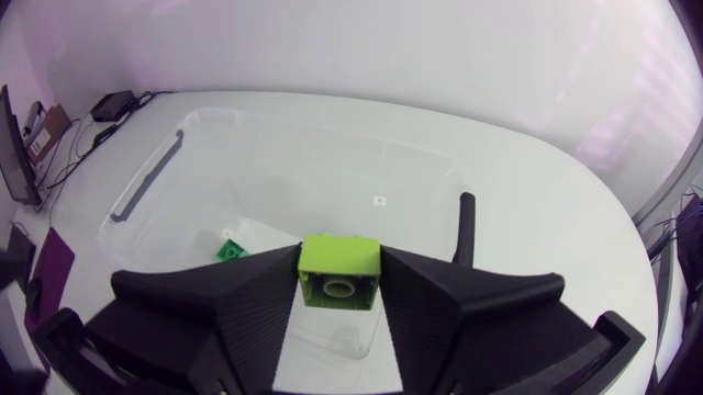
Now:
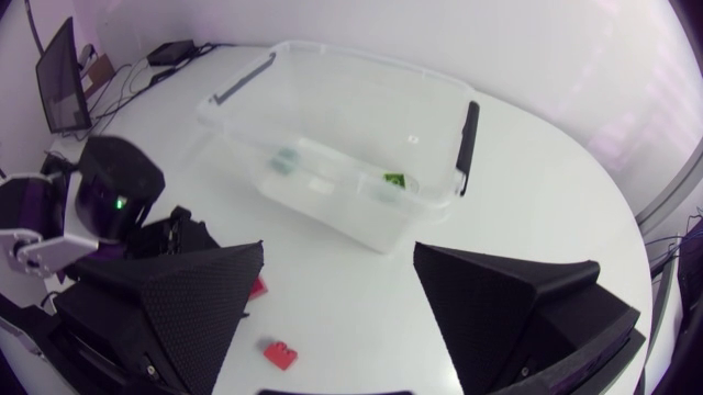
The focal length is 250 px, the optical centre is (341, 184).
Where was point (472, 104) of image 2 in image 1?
[465, 196]
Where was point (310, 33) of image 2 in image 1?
[248, 71]
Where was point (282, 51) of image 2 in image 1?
[191, 125]
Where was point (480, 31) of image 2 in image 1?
[448, 43]
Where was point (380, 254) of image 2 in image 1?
[357, 358]
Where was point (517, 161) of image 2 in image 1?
[507, 200]
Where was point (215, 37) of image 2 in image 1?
[154, 85]
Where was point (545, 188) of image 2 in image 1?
[541, 225]
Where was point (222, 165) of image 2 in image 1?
[162, 259]
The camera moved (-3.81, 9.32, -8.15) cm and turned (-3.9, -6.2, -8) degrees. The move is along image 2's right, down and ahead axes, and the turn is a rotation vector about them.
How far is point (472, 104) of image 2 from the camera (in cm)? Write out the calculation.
Match in image 1: (465, 196)
Lens distortion: too large to triangulate
Estimated depth ≈ 22.5 cm
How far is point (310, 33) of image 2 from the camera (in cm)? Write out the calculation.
Match in image 1: (248, 71)
Lens distortion: too large to triangulate
Estimated depth ≈ 63.3 cm
